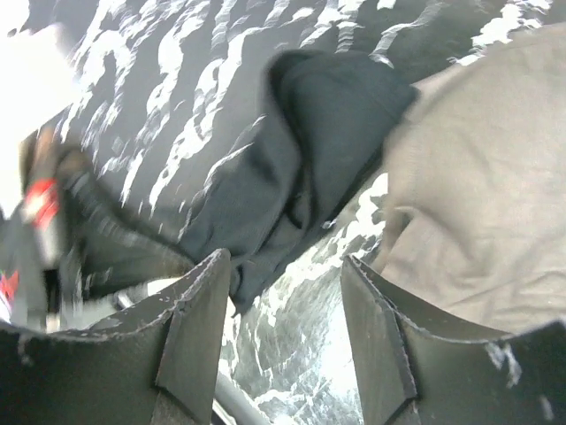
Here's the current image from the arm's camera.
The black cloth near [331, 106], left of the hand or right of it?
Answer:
right
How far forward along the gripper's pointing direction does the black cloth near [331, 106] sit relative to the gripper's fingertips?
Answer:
~124 millimetres
